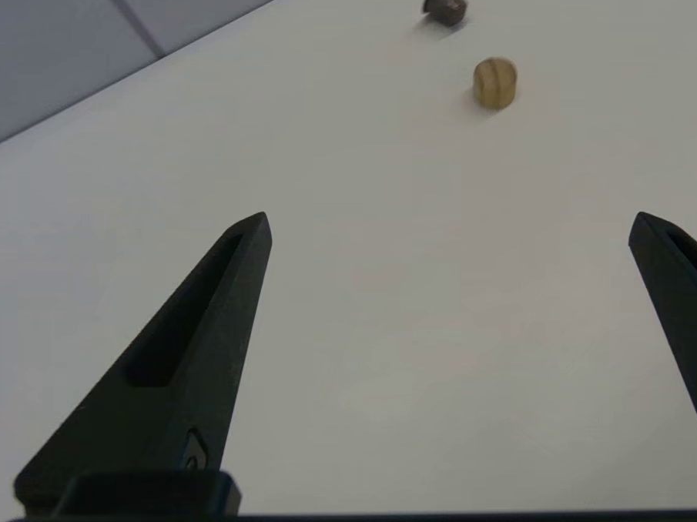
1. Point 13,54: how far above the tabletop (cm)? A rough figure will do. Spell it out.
Six centimetres
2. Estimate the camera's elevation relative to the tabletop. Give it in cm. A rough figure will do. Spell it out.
Thirty-one centimetres
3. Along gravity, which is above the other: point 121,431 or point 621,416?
Point 121,431
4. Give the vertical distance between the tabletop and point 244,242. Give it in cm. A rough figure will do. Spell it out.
Twenty-two centimetres
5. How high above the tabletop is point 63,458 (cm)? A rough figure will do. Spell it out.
Twenty-five centimetres
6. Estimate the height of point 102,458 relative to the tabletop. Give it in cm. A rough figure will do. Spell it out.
Twenty-five centimetres
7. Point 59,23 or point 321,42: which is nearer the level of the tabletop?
Point 321,42
